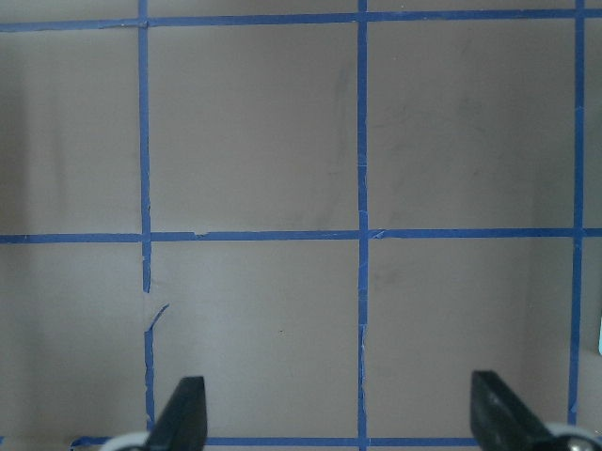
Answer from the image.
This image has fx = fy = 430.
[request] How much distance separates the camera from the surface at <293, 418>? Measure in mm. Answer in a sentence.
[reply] Relative to the camera, the surface at <293, 418> sits at a depth of 502 millimetres.
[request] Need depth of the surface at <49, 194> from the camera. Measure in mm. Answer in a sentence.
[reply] In this image, the depth of the surface at <49, 194> is roughly 496 millimetres.
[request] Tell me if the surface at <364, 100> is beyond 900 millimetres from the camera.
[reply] no
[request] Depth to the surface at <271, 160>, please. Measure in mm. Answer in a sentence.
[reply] Seen from the camera, the surface at <271, 160> lies at a depth of 488 millimetres.
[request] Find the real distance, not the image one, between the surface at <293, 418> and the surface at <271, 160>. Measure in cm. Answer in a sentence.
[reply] As the crow flies, the surface at <293, 418> to the surface at <271, 160> is 29.8 centimetres.
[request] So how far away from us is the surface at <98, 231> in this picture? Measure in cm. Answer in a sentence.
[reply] The depth of the surface at <98, 231> is 49.7 centimetres.
